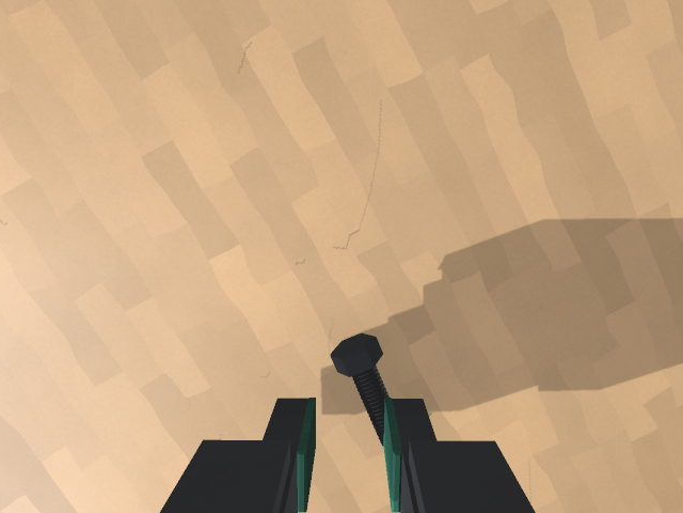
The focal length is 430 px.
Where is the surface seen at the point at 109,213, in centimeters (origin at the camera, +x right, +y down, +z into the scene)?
(-6.4, -1.2, 12.2)

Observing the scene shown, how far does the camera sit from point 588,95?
118mm

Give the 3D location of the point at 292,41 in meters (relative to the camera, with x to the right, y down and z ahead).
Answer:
(-0.013, -0.057, 0.115)

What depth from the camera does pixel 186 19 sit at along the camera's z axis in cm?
11.4

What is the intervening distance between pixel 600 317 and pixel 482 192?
55mm

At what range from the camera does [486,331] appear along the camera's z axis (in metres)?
0.130

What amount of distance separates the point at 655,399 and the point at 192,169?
16.0 centimetres

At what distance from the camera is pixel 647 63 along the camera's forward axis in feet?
0.382

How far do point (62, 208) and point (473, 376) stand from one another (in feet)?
0.423

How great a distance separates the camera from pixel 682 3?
0.373ft

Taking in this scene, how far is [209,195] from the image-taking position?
0.399 feet

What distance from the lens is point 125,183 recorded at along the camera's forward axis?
121 millimetres

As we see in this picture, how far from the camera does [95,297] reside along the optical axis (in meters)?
0.127

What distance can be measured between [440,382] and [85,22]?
0.140 meters

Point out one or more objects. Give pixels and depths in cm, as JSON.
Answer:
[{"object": "bolt", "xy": [367, 379], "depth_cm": 12.2}]
